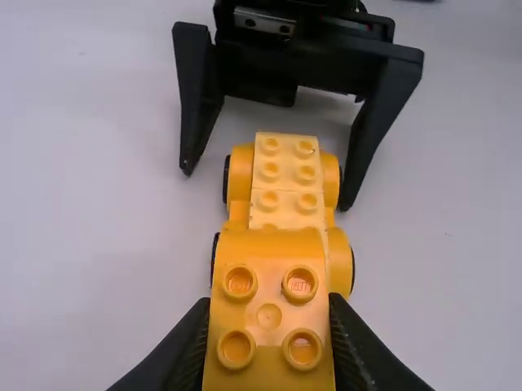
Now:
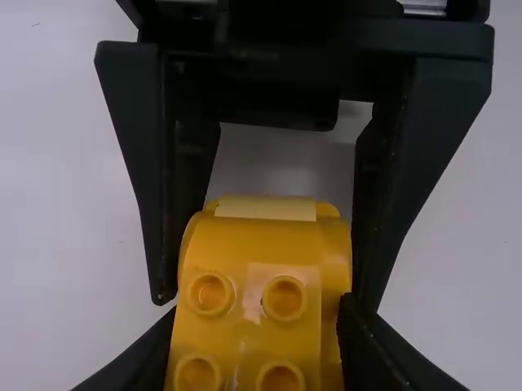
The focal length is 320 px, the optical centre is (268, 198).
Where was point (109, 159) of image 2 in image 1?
[151, 141]
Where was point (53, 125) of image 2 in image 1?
[103, 118]
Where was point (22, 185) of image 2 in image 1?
[80, 155]
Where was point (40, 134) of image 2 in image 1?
[93, 123]
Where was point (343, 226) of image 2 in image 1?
moved
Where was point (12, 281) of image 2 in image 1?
[76, 218]
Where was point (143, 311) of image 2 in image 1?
[186, 237]
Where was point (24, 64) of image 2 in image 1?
[76, 79]
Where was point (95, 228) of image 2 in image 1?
[143, 184]
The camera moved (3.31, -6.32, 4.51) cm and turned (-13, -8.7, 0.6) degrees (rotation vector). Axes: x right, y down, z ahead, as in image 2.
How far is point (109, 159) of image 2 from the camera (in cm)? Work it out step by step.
In image 1: (151, 141)
Lens distortion: small
With the camera's turn undone = (151, 141) rotated by (13, 8.7, -0.6) degrees = (197, 67)
Shift in y = 67 - 159 = -92 px
Pixels from centre = 67 - 198 = -131 px
Depth = (focal length * move down - pixels from centre * move ahead) / shift = (320 * (-6.32) - (-131) * 4.51) / (-92) = (-2022.4 - (-590.81)) / (-92) = -1431.59 / (-92) = 15.6 cm
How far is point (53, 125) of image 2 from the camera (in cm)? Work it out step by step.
In image 1: (103, 118)
Lens distortion: small
With the camera's turn undone = (103, 118) rotated by (13, 8.7, -0.6) degrees = (149, 45)
Shift in x = 149 - 53 = 96 px
Pixels from centre = 149 - 268 = -119 px
Depth = (focal length * move right - pixels from centre * move ahead) / shift = (320 * 3.31 - (-119) * 4.51) / 96 = (1059.2 - (-536.69)) / 96 = 1595.89 / 96 = 16.6 cm
